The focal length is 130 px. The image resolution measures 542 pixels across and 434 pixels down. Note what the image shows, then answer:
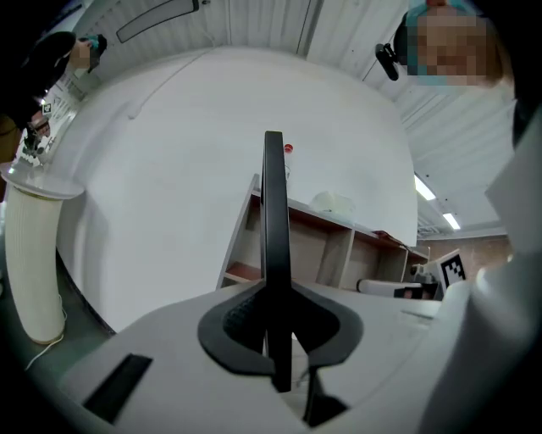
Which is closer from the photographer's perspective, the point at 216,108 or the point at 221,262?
the point at 221,262

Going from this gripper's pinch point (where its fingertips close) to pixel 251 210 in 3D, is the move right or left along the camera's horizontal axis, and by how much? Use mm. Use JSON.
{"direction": "left", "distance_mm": 82}

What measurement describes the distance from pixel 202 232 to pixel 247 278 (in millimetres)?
242

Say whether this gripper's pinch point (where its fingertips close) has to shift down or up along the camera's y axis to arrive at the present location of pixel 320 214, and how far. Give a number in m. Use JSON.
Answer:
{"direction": "up", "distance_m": 0.057}

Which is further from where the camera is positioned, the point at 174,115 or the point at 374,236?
the point at 174,115

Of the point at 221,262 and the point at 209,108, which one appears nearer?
the point at 221,262

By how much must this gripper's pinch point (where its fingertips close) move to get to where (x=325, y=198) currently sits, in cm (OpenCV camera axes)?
(15.8, -10.8, 27.1)

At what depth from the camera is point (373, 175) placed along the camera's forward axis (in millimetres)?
534

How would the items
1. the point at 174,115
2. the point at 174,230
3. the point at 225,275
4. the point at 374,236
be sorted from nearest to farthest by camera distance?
1. the point at 225,275
2. the point at 374,236
3. the point at 174,230
4. the point at 174,115

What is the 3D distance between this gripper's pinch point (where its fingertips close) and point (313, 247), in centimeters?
37.4

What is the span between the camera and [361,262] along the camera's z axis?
0.457 meters

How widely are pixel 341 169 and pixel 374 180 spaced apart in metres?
0.207

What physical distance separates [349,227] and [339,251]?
83 mm

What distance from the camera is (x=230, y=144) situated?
475mm

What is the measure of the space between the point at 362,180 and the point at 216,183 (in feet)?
2.081

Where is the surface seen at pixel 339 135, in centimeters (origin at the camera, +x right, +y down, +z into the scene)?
(33.9, -41.4, 54.5)

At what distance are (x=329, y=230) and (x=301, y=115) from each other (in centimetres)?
57.1

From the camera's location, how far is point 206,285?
1.278 feet

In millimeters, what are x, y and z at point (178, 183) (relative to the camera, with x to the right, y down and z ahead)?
(-372, -129, 429)

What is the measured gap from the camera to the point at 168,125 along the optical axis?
462 millimetres

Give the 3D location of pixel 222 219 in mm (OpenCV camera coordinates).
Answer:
(-176, 11, 429)

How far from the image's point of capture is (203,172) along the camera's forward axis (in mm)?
446

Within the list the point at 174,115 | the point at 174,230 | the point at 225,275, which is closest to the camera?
the point at 225,275

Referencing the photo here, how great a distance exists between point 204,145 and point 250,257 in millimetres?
491

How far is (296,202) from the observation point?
462mm

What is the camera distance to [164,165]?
433 mm

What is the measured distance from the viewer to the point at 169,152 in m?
0.444
